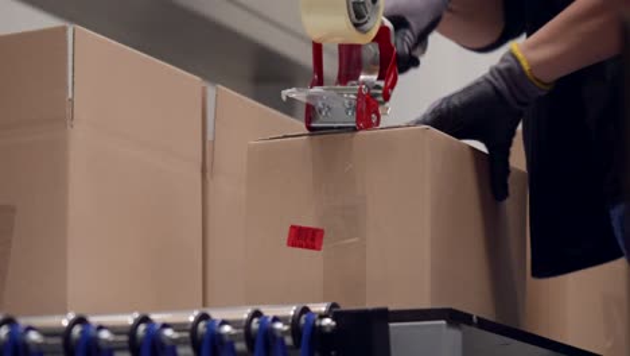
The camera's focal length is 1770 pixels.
What is the maximum extent of the yellow wristband?
1: 0.14 m
2: 0.09 m
3: 0.03 m
4: 0.05 m
2
Can you estimate how wide the black glove seen at x=490, y=112 actually is?
1: 0.03 m
2: 0.11 m
3: 0.05 m
4: 0.01 m
2
would the brown cardboard box seen at x=384, y=224 be more than 0.5 m across
1: No
2: Yes
1
What size is the black glove seen at x=490, y=112 along its longest edge?
1: 0.22 m
2: 0.12 m
1
Give me a length estimate for the cardboard box flap seen at x=334, y=132.
1: 0.13 m
2: 0.25 m
2
Find the depth of the cardboard box flap seen at x=334, y=132.
1: 2.57 m
2: 11.27 m
3: 5.38 m
1
